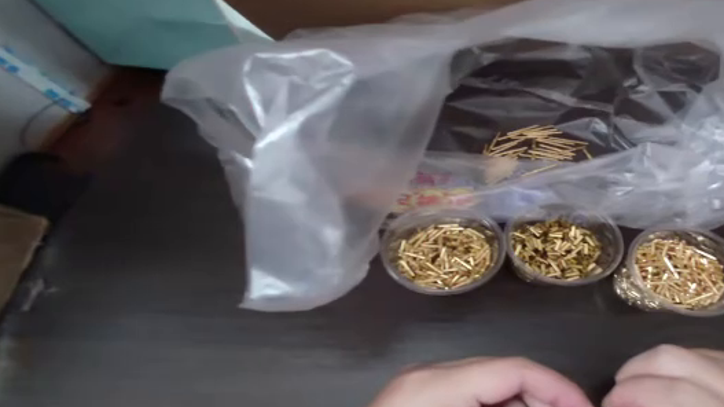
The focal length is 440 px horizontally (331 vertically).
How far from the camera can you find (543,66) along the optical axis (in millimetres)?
328

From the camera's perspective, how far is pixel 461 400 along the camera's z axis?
7.10 inches

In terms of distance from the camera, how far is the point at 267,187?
0.479 feet

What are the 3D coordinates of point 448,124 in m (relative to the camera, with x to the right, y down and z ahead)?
(0.066, -0.082, 0.338)

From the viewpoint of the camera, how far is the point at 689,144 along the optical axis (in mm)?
260

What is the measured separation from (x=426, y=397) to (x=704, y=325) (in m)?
0.190

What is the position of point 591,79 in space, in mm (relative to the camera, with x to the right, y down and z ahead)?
(184, -136, 323)

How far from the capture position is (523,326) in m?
0.261

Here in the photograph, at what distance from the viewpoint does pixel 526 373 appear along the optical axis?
0.595 ft

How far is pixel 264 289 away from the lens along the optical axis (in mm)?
158

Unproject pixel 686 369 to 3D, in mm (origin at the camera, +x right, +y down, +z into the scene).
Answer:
(124, 87, 150)

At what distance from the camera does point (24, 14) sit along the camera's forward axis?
38.8cm

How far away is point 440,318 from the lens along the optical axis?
0.903 ft

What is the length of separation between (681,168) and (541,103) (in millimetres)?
130
